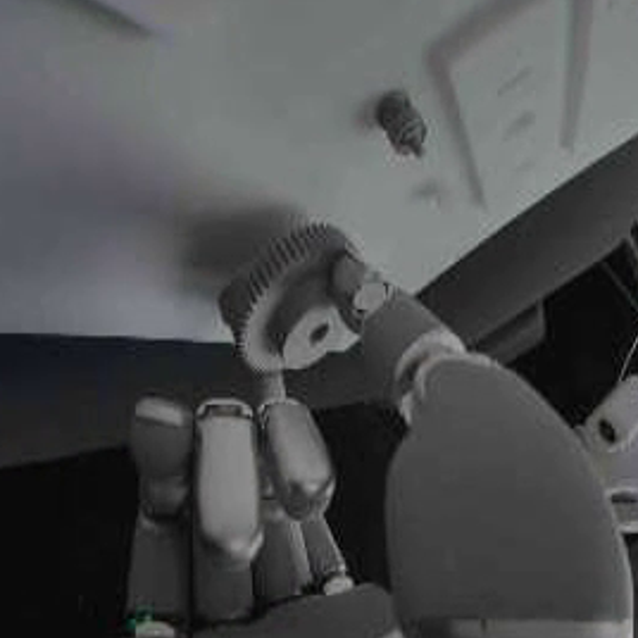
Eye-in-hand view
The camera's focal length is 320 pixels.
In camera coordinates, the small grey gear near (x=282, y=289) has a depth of 0.120 meters.
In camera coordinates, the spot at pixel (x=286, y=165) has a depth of 0.115 meters.
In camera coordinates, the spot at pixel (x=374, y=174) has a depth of 0.137 meters.
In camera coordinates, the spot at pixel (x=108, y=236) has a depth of 0.099 meters.
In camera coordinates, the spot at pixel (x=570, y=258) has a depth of 0.403 meters.
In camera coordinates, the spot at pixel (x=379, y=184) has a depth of 0.143 meters.
